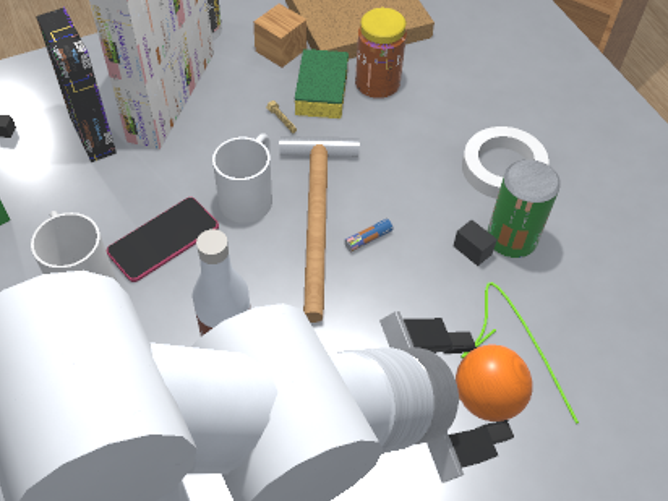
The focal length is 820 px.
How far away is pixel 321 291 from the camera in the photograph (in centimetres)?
100.7

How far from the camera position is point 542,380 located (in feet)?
3.177

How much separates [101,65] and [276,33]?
28.0cm

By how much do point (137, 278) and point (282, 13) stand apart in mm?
486

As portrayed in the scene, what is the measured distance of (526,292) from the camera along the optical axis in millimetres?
1039

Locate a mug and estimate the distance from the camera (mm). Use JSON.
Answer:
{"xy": [250, 192], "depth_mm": 1043}

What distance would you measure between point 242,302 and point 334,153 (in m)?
0.365

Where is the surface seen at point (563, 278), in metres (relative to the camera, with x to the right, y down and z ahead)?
(0.289, 0.035, 1.053)

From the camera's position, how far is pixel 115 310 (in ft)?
1.346

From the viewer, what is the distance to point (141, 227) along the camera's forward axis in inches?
42.22

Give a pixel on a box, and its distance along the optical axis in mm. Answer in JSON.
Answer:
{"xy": [77, 83], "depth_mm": 1034}

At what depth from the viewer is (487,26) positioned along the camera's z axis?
52.42 inches

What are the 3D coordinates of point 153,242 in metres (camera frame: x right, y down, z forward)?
(-0.236, -0.011, 1.059)

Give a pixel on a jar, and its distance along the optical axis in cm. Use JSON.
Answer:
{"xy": [380, 52], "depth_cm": 115.5}

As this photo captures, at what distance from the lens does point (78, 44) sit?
101.2 centimetres

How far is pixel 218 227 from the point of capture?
1.081 metres
